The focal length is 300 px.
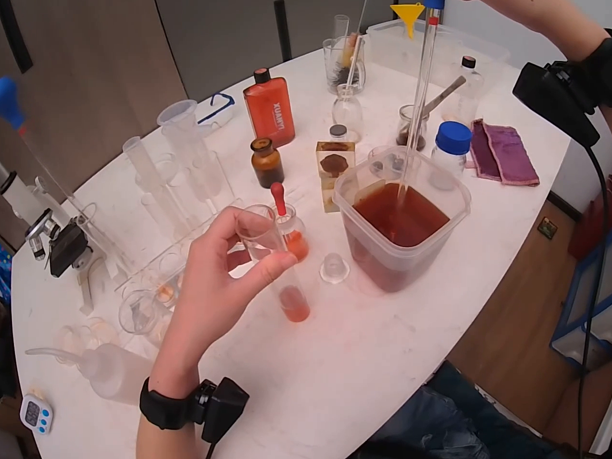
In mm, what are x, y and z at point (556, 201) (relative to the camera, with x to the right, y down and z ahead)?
(1410, -165, 1226)

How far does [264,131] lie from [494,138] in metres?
0.441

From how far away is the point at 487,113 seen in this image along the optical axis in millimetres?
609

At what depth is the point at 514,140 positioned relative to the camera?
18.29 inches

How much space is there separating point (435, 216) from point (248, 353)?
0.888 ft

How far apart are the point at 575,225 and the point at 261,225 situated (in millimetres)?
1750

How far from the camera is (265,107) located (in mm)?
468

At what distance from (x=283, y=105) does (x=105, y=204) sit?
435 mm

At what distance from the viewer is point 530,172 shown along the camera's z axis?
1.353ft

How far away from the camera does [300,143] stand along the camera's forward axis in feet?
1.760

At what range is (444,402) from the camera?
0.398 m

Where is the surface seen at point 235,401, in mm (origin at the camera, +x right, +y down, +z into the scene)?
(-62, 143, 213)

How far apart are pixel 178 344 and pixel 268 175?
346mm

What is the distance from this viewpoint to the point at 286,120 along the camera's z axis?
0.512m

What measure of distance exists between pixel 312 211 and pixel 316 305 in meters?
0.148

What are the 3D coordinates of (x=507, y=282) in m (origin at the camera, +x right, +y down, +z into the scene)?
(0.966, 0.257, 1.171)

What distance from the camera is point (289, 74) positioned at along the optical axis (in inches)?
31.96

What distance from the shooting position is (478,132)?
495 mm
